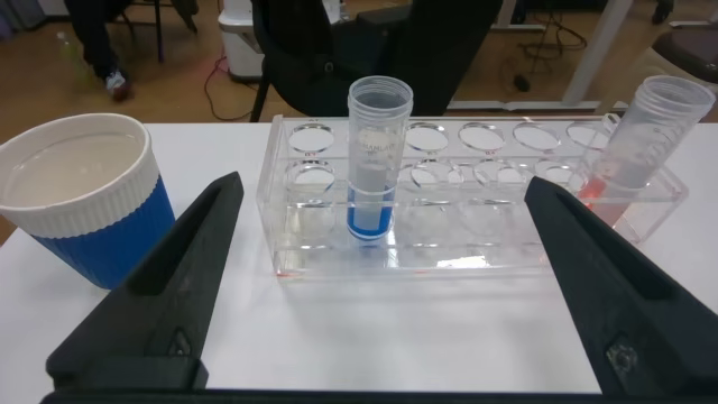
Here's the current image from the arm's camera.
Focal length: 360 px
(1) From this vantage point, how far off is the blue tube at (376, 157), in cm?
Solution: 17.6cm
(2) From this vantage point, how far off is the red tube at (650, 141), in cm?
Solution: 18.0cm
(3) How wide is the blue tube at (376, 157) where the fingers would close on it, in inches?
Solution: 1.0in
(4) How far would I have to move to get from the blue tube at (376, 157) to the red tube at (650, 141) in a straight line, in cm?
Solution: 13.8cm
